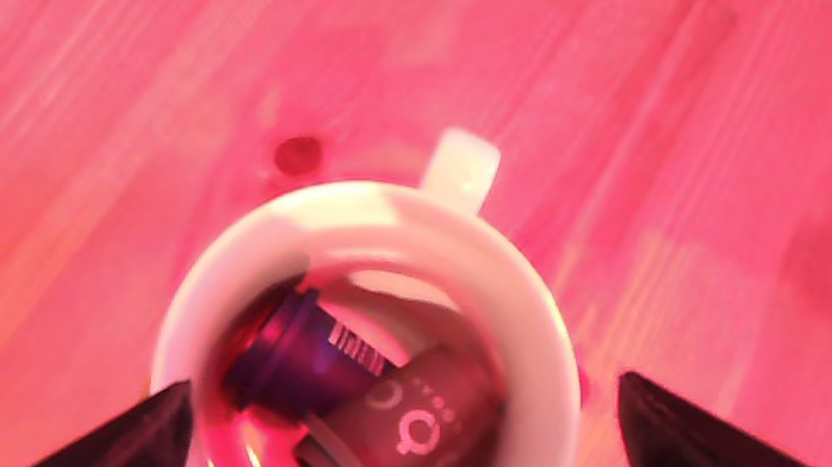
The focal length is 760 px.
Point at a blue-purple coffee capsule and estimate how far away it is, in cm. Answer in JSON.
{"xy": [299, 364], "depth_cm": 17.7}
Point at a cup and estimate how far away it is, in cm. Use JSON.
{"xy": [423, 233], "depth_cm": 15.7}
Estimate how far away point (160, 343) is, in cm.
14.3
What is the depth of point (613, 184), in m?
0.249
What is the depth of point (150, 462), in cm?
11.0
